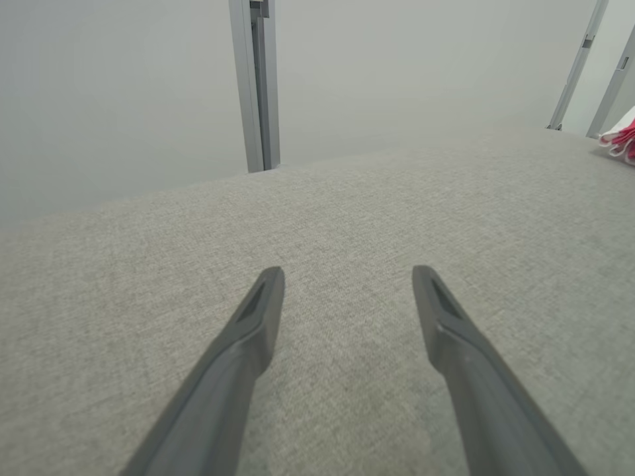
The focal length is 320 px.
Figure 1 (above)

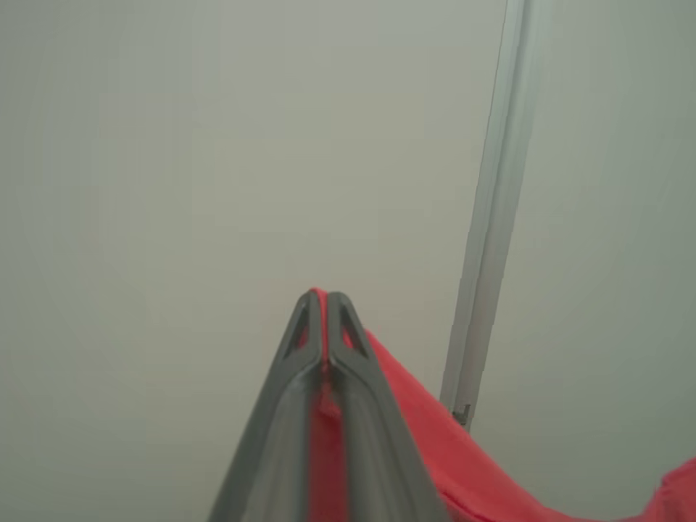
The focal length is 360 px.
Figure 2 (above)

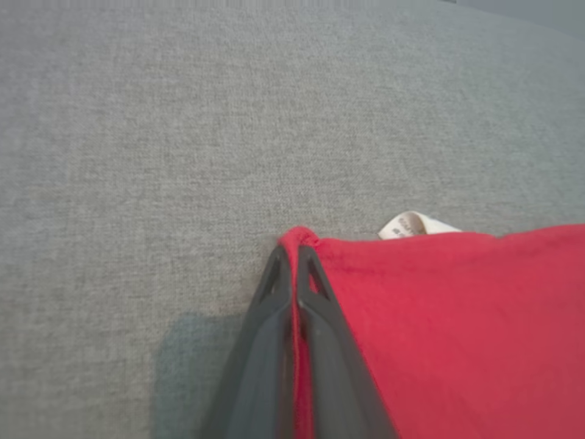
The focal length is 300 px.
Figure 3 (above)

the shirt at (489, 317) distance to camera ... 10.6 cm
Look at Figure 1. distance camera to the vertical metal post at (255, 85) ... 52.9 cm
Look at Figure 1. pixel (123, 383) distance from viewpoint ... 10.8 cm
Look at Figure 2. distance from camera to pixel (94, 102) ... 33.2 cm
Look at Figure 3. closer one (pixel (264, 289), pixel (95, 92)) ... Pixel (264, 289)
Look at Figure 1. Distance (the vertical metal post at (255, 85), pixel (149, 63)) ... 14.8 cm
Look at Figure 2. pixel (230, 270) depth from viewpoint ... 39.5 cm
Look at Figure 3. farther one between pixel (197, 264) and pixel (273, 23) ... Pixel (273, 23)
